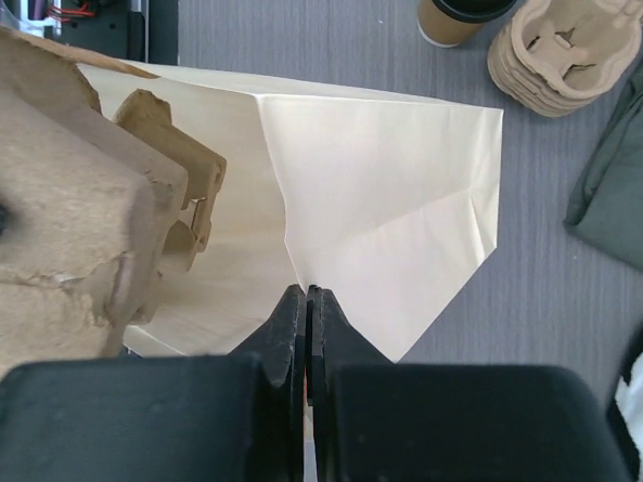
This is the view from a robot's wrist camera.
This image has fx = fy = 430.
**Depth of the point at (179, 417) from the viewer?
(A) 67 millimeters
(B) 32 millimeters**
B

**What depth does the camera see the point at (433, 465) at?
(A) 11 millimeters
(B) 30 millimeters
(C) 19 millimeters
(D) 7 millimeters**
B

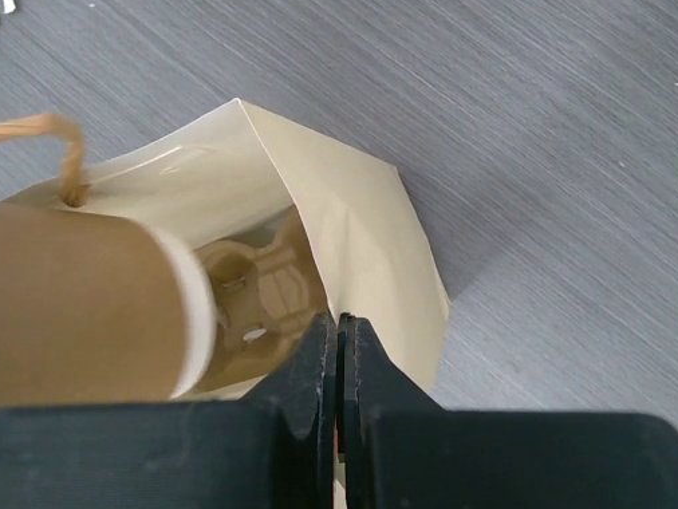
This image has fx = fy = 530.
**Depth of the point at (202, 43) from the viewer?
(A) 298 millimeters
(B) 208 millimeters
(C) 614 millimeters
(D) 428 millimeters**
D

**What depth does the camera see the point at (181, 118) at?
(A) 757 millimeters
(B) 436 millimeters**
B

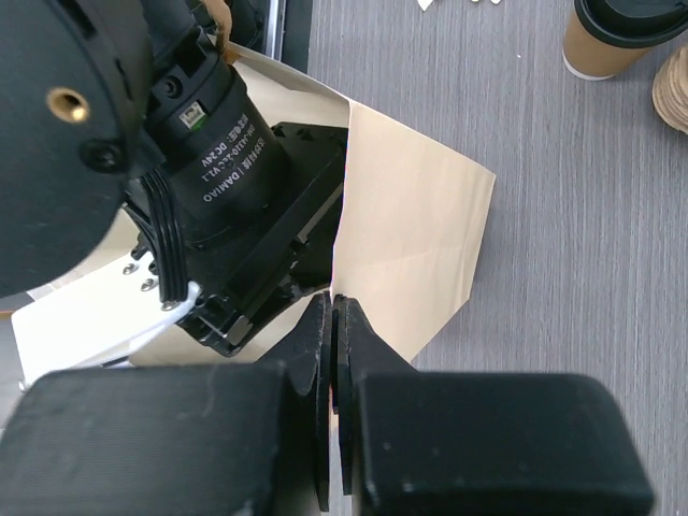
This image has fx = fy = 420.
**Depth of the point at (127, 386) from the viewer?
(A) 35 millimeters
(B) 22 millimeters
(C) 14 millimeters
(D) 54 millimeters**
A

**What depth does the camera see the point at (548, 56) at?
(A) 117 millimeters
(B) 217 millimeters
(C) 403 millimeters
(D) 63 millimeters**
C

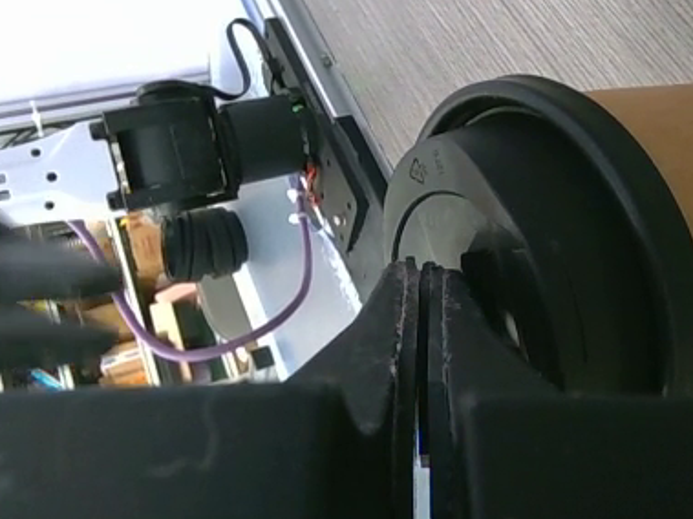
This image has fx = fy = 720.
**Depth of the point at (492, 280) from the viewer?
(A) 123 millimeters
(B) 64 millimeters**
A

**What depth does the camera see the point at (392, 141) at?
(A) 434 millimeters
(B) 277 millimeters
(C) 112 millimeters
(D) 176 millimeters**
A

